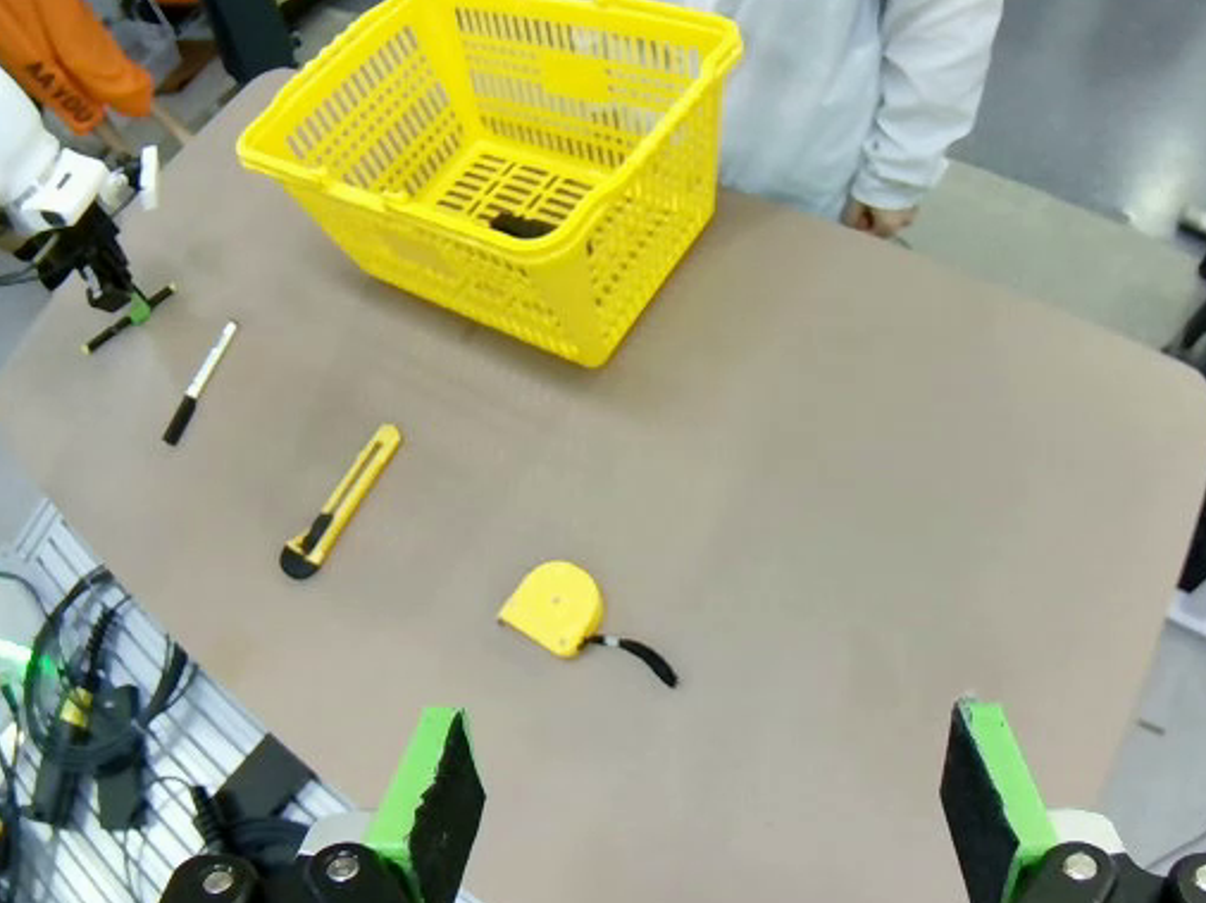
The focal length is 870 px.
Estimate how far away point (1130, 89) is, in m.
2.046
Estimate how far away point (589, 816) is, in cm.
52.1
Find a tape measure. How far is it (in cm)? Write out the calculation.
Location: (556, 603)
Edge pixels: (520, 582), (672, 676)
Size in the image = sqrt((672 - 520)**2 + (676 - 582)**2) = 179 px
True size ~ 12.1 cm
Distance from the camera = focal length * true size / size in the image = 870 * 12.1 / 179 = 58.8 cm
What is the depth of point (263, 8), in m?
2.066
